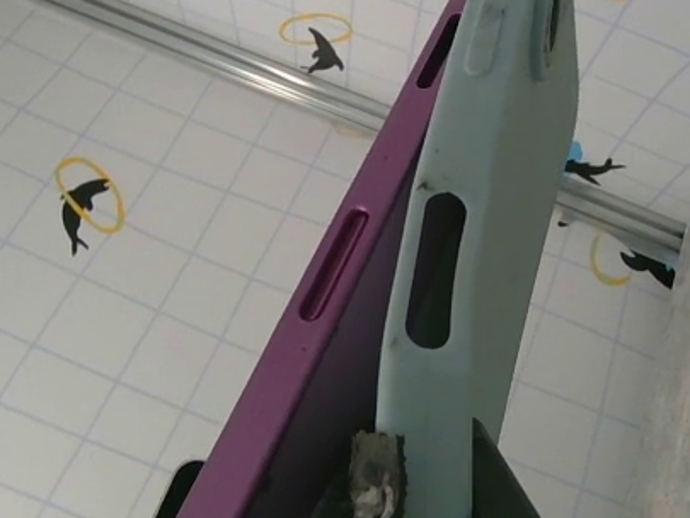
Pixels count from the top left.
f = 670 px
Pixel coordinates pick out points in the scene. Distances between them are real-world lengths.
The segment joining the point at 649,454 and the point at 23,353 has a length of 0.64 m.
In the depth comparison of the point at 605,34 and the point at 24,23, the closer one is the point at 605,34.
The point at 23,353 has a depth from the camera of 0.74 m.
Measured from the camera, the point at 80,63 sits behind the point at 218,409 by 0.14 m.
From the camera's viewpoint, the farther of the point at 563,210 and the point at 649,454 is the point at 563,210.
